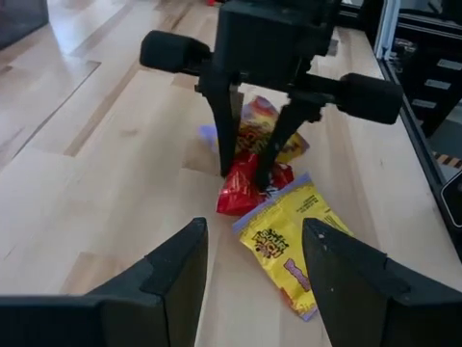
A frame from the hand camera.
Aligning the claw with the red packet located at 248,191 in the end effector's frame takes 5 millimetres right and 36 millimetres down.
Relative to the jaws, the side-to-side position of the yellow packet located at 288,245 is 30 millimetres right.
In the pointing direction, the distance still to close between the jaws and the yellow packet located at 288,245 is 86 millimetres.
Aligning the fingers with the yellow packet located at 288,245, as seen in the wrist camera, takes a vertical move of 60 millimetres down.
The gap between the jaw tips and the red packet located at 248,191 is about 127 millimetres.
